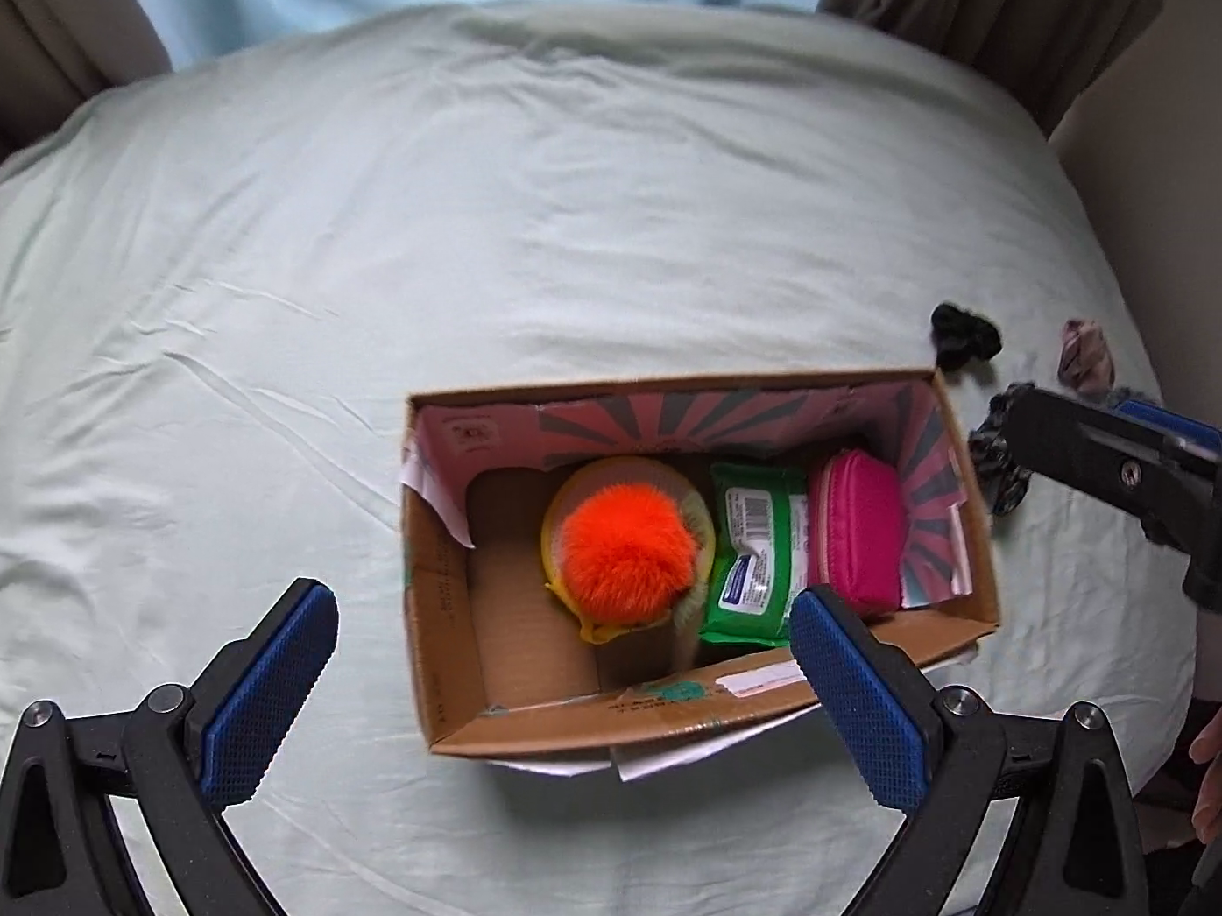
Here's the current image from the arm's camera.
1. Which has the larger depth value, the fluffy orange pom-pom or the black scrunchie at x=961, y=337?
The black scrunchie
2. Would a 10 centimetres slot accommodate the fluffy orange pom-pom widthwise? (Y/N)
Y
